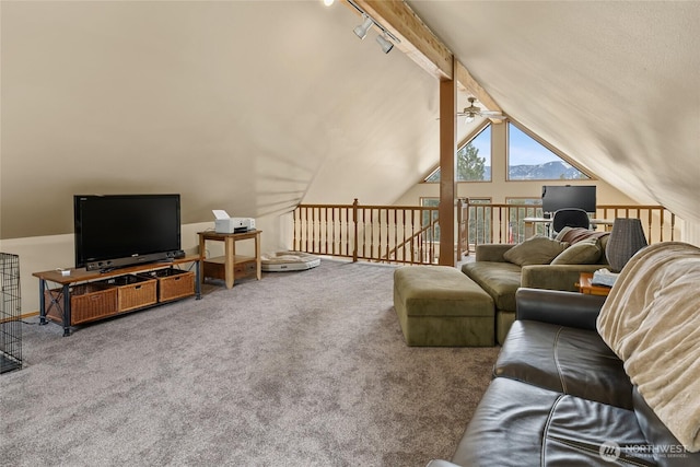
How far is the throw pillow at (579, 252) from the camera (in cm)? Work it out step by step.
Edge pixels: (553, 260), (601, 257)
Physical span ≈ 34.3 cm
Apparent span = √((601 - 553)² + (260 - 257)²) = 48 px
Focal length ≈ 410 px
Distance = focal length × physical span / apparent span = 410 × 34.3 / 48 = 293.0 cm
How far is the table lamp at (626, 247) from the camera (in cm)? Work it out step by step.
Edge pixels: (618, 217), (618, 272)
Physical span ≈ 31.3 cm
Apparent span = 272 - 217 = 55 px
Distance = focal length × physical span / apparent span = 410 × 31.3 / 55 = 233.3 cm
